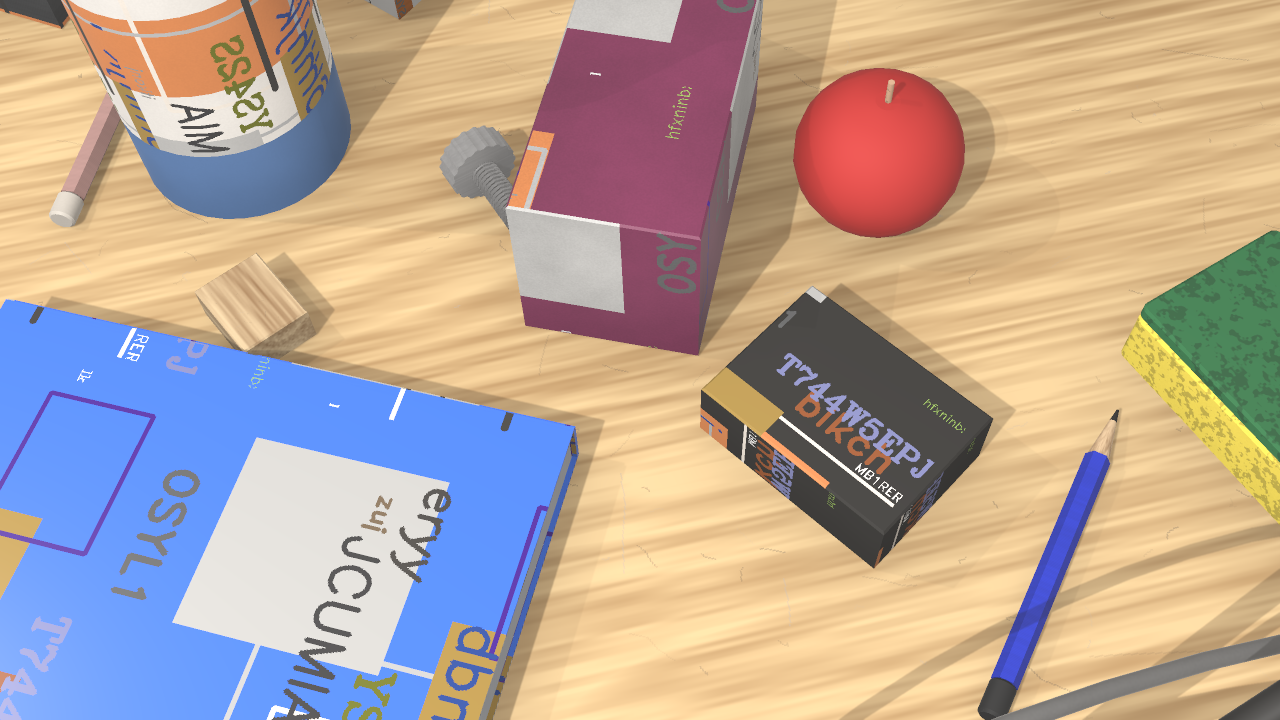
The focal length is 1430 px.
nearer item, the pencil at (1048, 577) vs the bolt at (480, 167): pencil
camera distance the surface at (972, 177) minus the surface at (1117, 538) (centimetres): 8.5
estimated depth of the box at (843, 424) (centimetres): 49.7
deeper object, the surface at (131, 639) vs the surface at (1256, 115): surface at (1256, 115)
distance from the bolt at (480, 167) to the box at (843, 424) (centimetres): 18.5
